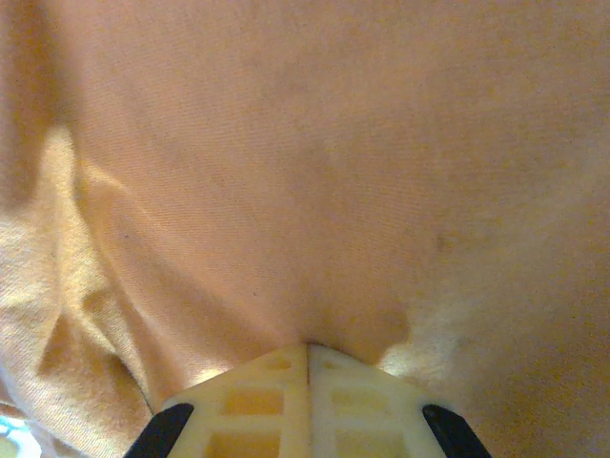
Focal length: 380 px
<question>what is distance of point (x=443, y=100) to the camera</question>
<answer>About 6.2 cm.</answer>
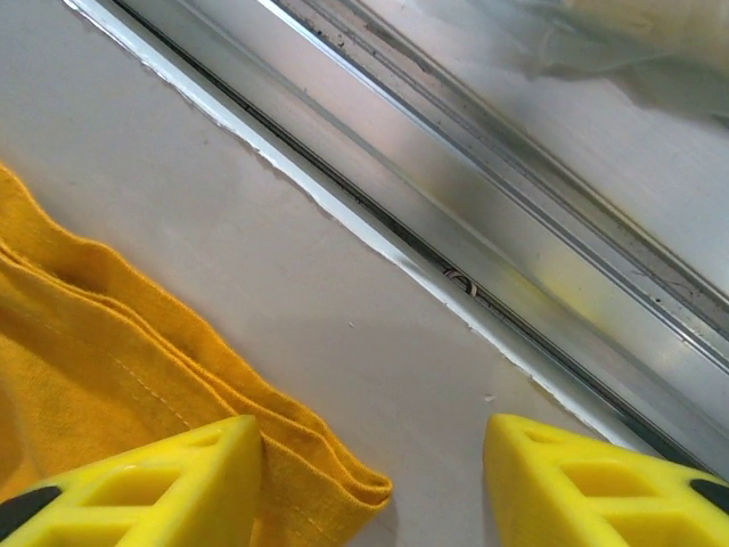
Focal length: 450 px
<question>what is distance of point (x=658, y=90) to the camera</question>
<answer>About 7.1 cm.</answer>
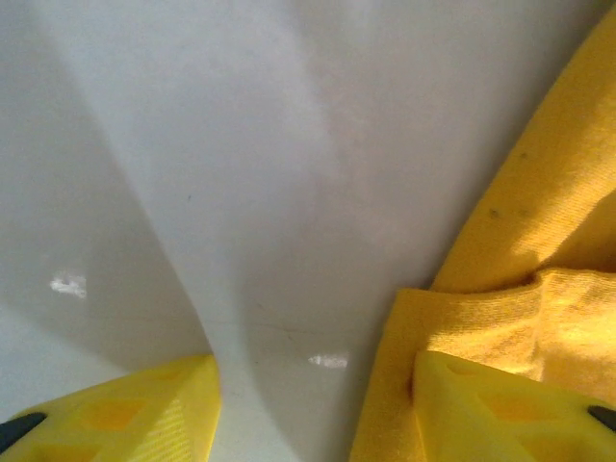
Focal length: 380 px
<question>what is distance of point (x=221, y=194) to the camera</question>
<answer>About 7.8 cm.</answer>
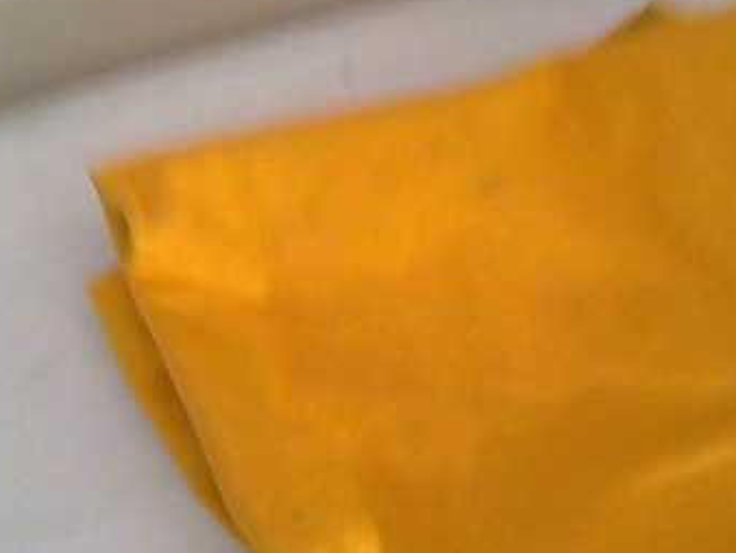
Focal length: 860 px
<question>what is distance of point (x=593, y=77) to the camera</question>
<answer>About 24.4 cm.</answer>
